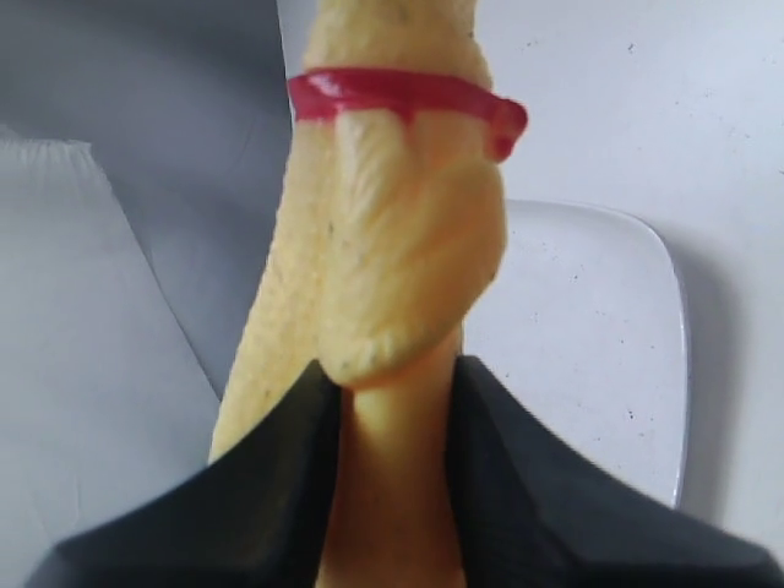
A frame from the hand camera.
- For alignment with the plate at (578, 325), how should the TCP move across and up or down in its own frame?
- The alignment correction needed for the plate at (578, 325) in the gripper's frame is 100 millimetres right and 72 millimetres down.
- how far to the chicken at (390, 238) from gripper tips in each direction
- To bring the fingertips to the chicken at (390, 238), the gripper must move 2 millimetres left, 40 millimetres up and 2 millimetres back.
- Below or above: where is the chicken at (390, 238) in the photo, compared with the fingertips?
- In the photo, the chicken at (390, 238) is above the fingertips.
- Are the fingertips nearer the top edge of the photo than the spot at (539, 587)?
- Yes.
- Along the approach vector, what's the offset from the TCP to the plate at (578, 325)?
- For the fingertips to be even with the plate at (578, 325), the arm must advance 193 millimetres.
